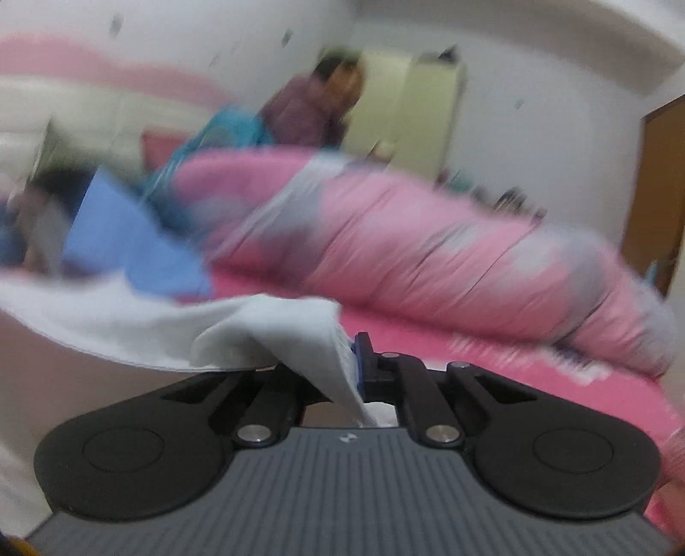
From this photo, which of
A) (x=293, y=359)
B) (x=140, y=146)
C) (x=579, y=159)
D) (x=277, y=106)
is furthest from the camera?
(x=579, y=159)

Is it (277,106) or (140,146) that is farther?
(140,146)

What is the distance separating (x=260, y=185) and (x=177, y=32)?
45.38 inches

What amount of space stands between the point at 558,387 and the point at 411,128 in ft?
6.11

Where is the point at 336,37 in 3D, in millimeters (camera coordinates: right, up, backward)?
(-95, 1866, -2056)

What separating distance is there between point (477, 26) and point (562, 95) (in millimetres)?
874

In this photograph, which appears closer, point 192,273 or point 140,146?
point 192,273

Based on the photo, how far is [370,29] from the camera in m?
2.16

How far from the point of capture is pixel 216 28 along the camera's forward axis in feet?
3.78

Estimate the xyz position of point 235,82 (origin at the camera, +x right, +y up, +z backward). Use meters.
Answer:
(-0.610, 1.023, -1.442)

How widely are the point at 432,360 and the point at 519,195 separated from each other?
6.574 feet

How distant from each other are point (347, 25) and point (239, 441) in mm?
2930

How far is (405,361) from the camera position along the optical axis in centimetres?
9.6

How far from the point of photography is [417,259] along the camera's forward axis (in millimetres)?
537

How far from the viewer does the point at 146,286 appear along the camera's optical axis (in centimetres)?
45.4

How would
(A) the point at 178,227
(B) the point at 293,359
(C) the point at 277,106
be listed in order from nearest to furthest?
(B) the point at 293,359
(A) the point at 178,227
(C) the point at 277,106

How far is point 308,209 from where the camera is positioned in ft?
1.82

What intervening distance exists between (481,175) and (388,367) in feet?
7.80

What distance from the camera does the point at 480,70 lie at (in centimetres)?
196.1

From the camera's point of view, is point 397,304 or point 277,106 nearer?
point 397,304

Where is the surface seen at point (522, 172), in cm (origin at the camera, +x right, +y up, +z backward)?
(128.2, 72.8, -202.2)

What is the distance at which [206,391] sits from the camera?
0.247ft

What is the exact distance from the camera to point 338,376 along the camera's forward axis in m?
0.09
